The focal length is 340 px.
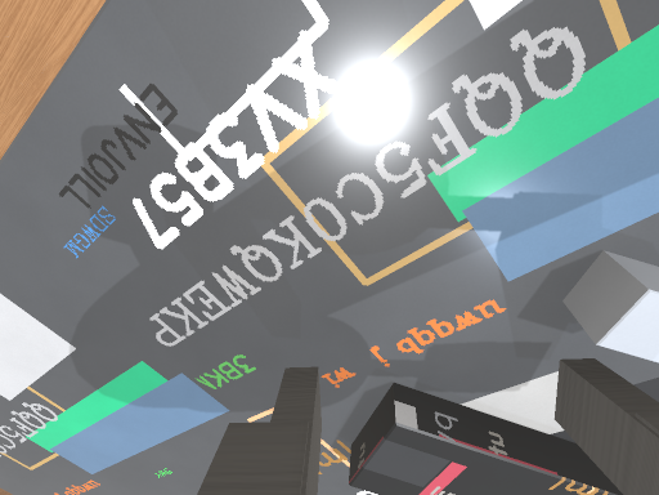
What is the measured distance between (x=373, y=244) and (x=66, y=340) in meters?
0.162

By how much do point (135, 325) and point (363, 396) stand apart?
0.112 m

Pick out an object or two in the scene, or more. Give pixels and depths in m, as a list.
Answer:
- cube [619, 304]: 0.099 m
- box [464, 453]: 0.139 m

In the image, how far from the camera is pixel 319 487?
0.208 metres

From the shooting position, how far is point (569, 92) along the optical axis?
0.297ft

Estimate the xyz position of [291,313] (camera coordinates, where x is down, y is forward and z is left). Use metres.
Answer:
(0.028, 0.141, 0.016)

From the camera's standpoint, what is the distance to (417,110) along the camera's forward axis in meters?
0.097

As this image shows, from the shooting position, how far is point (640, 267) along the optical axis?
0.346ft

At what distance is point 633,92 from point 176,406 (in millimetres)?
229

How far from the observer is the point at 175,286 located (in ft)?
0.465

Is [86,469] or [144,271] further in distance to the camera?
[86,469]

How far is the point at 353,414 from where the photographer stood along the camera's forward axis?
0.169 m

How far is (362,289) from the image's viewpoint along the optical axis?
0.429 feet

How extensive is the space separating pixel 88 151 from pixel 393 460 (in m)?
0.172

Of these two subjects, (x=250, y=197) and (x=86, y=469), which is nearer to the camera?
(x=250, y=197)

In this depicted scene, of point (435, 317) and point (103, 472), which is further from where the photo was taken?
point (103, 472)

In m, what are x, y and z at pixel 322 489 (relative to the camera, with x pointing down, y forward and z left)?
(0.150, 0.209, 0.004)

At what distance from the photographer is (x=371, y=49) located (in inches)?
3.59
